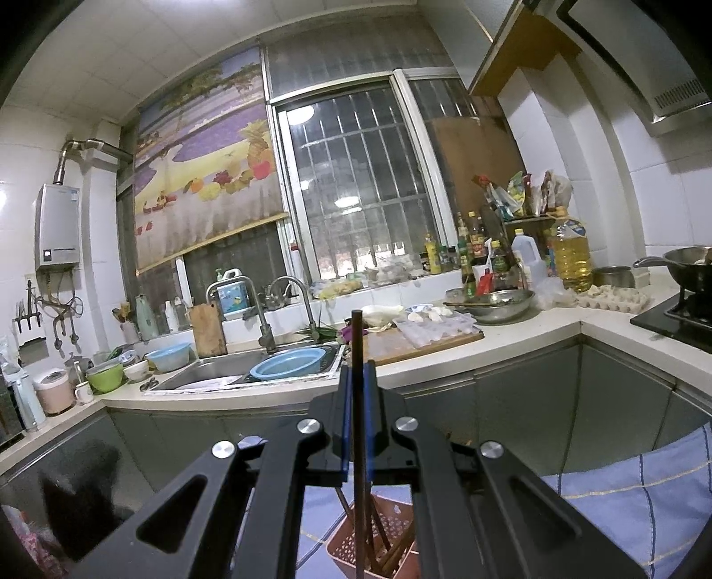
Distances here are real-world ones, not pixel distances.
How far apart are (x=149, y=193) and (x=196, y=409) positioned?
138.1 centimetres

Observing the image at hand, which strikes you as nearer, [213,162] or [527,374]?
[527,374]

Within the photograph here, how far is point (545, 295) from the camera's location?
2.502 ft

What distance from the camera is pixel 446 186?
115.9 centimetres

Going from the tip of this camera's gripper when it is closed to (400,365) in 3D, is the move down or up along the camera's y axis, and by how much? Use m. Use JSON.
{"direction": "down", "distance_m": 0.117}

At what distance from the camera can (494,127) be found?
1087mm

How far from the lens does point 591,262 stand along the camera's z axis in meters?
0.73

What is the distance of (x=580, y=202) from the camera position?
0.76 m

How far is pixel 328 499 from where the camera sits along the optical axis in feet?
1.27

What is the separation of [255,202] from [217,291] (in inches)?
18.68

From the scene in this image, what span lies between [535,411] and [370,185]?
4.121 ft

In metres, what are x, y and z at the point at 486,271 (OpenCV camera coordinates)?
(0.526, -0.136, 1.040)

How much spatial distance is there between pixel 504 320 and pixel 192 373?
4.109 feet

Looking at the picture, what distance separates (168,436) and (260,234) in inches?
39.50

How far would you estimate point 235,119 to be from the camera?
3.763ft

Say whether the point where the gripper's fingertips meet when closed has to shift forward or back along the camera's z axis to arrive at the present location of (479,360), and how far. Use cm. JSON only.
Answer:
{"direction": "forward", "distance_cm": 49.9}

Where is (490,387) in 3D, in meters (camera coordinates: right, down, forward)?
(0.347, 0.218, 0.641)

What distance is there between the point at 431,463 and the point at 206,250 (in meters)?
1.52

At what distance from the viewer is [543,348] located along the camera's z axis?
0.62m

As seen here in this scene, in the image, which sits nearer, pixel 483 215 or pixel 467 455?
pixel 467 455

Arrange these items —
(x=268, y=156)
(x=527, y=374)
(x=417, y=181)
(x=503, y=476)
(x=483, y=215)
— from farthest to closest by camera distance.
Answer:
(x=417, y=181) → (x=268, y=156) → (x=483, y=215) → (x=527, y=374) → (x=503, y=476)

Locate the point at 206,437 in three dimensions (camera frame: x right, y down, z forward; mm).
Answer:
(-508, 440, 730)

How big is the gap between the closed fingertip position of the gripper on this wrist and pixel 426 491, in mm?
79

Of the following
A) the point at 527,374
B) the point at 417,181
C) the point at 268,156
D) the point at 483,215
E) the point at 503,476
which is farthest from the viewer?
the point at 417,181

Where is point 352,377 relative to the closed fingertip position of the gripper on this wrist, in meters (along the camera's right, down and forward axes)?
(-0.004, -0.007, -0.021)

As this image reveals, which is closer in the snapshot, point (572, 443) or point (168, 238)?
point (572, 443)

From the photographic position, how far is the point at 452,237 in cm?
117.8
